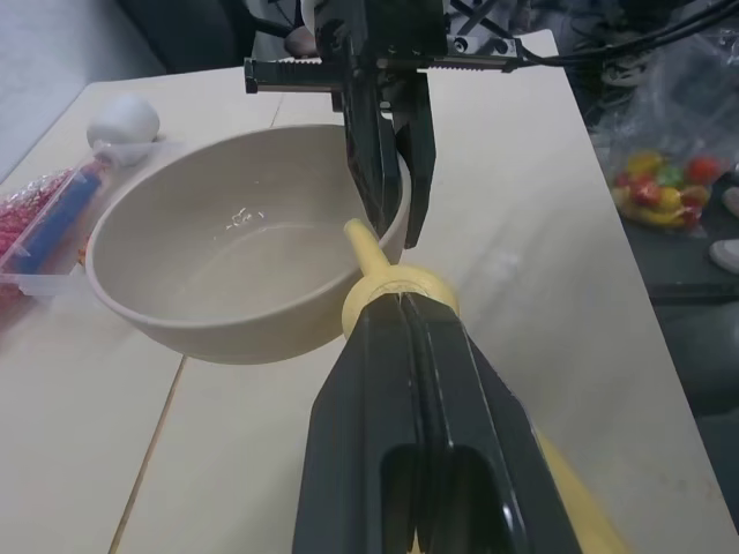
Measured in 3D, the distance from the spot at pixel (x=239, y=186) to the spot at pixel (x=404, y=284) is 16.4cm.
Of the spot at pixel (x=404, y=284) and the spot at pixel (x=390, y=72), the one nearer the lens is the spot at pixel (x=404, y=284).
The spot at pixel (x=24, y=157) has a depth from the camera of 65.4cm.
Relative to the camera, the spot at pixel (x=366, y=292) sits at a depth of 10.2cm.
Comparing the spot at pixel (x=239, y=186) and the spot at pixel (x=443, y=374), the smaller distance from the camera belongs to the spot at pixel (x=443, y=374).
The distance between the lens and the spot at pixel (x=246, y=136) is 22.8cm.
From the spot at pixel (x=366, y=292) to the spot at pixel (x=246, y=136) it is 15.9cm.
